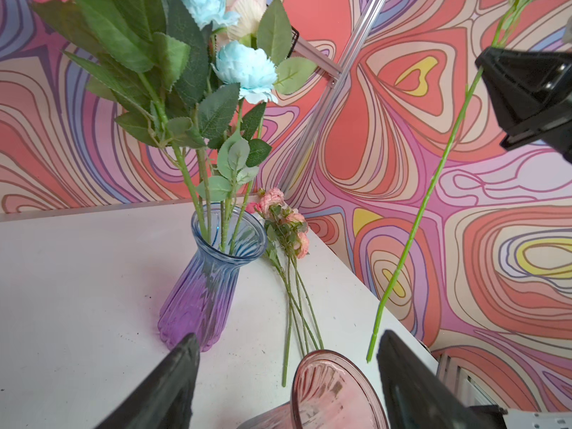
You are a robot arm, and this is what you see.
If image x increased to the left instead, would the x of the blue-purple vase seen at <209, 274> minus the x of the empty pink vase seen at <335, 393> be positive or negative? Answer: positive
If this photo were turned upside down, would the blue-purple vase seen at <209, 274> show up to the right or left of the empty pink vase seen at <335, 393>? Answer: right
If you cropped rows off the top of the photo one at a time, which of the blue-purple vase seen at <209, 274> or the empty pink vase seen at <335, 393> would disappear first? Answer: the blue-purple vase
